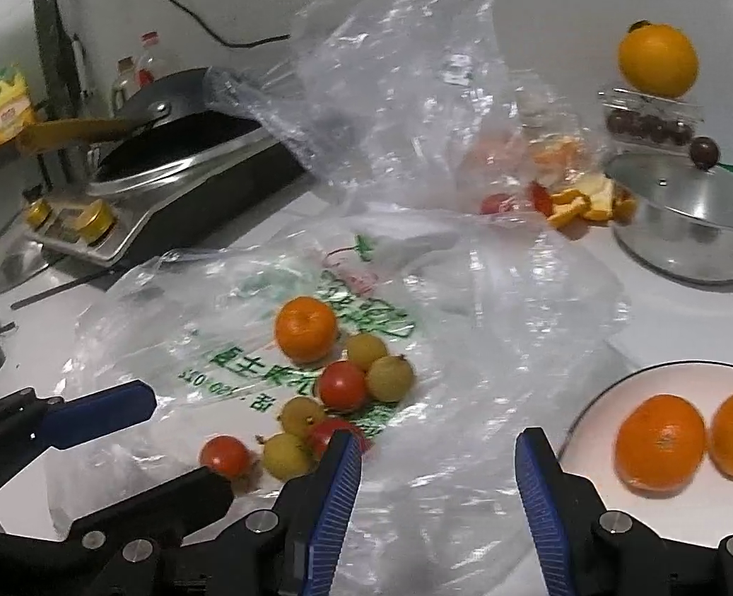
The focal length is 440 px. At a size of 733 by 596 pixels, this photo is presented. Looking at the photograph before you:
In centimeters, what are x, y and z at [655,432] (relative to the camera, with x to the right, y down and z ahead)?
(11.5, 5.4, 14.1)

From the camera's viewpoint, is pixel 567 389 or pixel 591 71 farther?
pixel 591 71

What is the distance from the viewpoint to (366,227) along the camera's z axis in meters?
0.307

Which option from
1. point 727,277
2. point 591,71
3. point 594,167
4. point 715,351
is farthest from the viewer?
point 591,71

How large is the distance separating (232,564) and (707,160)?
0.391m

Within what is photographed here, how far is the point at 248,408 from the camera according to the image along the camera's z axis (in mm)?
249

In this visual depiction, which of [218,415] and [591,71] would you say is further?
[591,71]

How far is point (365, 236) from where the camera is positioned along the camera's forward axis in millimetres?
304

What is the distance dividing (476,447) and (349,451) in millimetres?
88

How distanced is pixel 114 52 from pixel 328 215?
3.031 ft

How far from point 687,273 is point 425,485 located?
0.268 m

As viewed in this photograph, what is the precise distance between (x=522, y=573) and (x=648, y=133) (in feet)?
1.551

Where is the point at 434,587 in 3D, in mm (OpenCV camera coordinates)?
(23, 116, 146)

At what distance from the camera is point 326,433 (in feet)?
0.646

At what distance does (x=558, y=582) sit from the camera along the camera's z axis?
63mm

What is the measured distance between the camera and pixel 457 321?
25.3cm

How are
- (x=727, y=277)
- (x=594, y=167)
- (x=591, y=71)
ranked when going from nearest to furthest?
1. (x=727, y=277)
2. (x=594, y=167)
3. (x=591, y=71)

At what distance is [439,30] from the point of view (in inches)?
12.59

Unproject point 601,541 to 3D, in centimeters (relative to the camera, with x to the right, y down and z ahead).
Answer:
(4.1, 4.4, 6.2)

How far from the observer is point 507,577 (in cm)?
14.5

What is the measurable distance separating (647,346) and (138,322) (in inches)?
13.82

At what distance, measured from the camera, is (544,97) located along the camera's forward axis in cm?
39.6

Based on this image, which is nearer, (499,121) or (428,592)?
(428,592)
